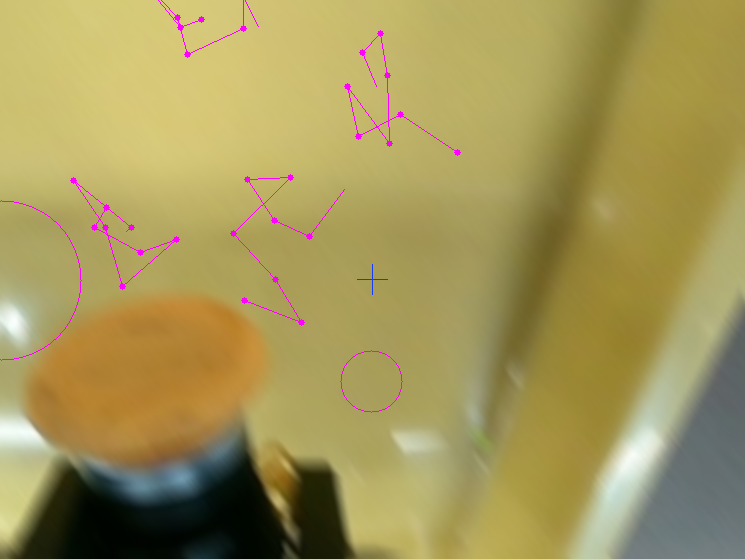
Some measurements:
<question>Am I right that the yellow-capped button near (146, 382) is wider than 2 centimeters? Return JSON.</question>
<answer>{"value": true}</answer>
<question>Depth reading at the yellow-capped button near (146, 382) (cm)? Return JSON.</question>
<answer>{"value_cm": 14.5}</answer>
